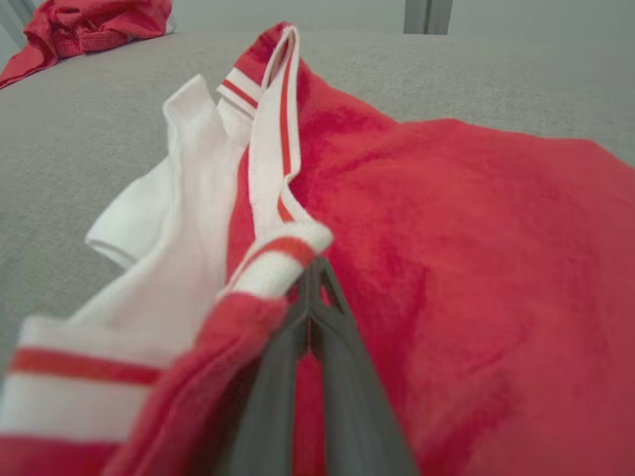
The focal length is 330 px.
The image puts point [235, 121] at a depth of 17 cm.
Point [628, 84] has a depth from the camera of 23 cm.
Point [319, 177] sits 15 cm from the camera.
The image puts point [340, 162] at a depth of 15 cm.
